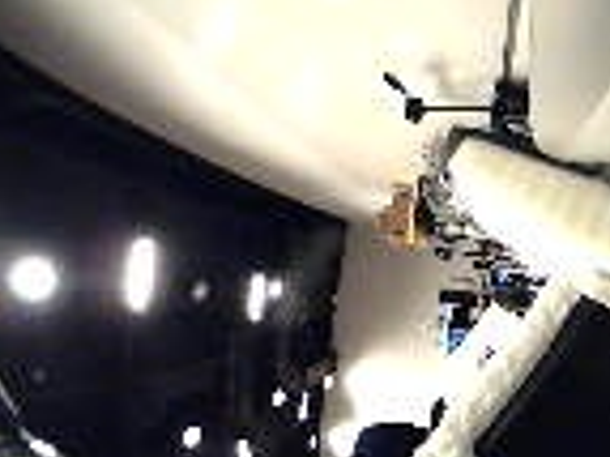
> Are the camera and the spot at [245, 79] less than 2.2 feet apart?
Nope.
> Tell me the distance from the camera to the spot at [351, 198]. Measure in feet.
12.6
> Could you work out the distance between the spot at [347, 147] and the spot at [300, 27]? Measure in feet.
3.7
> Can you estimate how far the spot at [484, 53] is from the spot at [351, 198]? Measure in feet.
9.9
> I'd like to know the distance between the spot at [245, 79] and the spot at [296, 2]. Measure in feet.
2.4
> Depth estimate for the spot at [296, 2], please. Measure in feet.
3.0
